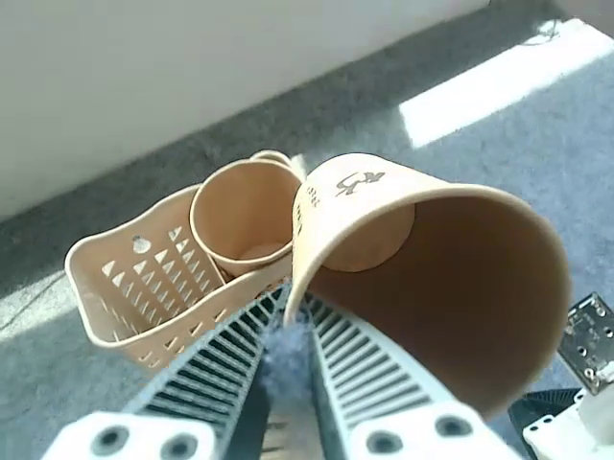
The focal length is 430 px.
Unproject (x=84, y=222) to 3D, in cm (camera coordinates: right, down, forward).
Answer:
(-23.4, -0.7, 46.1)

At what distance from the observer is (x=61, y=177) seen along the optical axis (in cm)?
47.4

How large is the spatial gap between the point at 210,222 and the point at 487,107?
0.402m

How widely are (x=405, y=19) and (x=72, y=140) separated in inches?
17.26

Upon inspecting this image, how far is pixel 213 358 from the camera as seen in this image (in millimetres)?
102

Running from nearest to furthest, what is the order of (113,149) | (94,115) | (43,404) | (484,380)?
(484,380) → (43,404) → (94,115) → (113,149)

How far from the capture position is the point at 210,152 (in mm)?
506

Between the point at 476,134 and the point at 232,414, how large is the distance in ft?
1.607

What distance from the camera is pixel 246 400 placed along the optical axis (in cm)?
9.2

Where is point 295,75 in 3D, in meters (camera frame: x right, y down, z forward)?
(-0.014, -0.195, 0.548)

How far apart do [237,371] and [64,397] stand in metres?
0.342

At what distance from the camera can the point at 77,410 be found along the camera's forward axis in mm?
358

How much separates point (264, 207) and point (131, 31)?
0.241m

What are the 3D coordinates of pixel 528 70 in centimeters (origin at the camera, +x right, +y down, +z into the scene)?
(28.5, -20.4, 55.8)

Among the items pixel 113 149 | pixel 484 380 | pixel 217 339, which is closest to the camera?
pixel 217 339

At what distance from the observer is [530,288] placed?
0.133 m

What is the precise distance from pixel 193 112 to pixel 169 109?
1.17 inches

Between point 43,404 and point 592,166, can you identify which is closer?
point 43,404

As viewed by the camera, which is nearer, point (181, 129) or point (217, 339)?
point (217, 339)

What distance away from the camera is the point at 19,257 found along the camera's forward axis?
1.448ft

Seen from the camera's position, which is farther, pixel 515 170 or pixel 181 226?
pixel 515 170

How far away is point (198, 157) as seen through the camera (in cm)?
50.3

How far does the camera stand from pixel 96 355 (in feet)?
1.256
